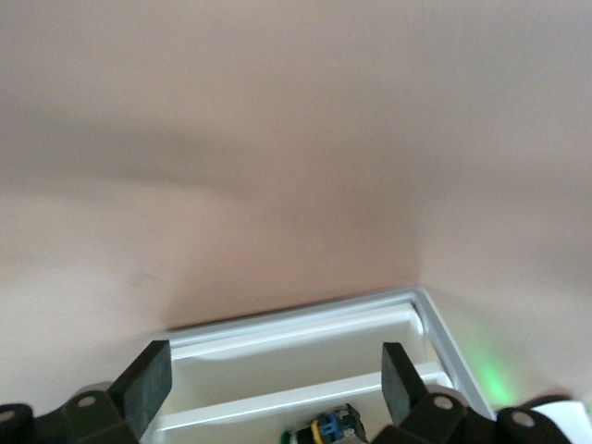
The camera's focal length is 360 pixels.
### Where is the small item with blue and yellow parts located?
Inside the white tray.

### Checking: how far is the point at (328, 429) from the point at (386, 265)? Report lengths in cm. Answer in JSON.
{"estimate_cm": 16.1}

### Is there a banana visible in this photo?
No, there is not.

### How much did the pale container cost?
The photo cannot tell its price.

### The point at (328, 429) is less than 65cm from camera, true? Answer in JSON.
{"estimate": true}

